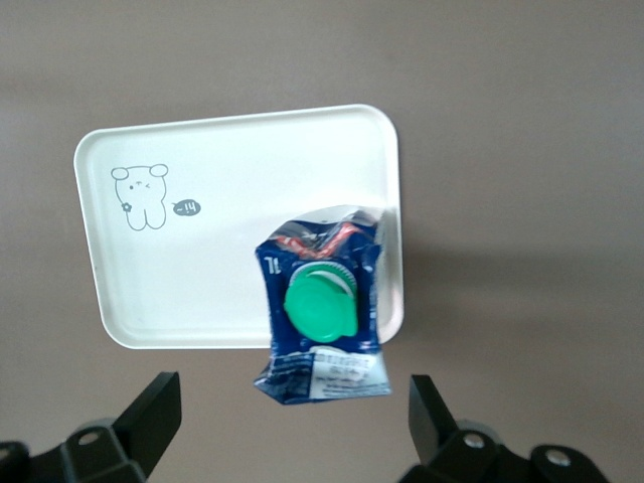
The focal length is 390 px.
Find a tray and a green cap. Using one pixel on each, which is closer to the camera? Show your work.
Tray: pixel (182, 198), depth ≈ 37.6 cm
Green cap: pixel (320, 307), depth ≈ 16.6 cm
Depths: 16.6 < 37.6
Closer: green cap
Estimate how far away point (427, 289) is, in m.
0.364
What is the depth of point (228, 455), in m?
0.422
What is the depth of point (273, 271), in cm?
18.0
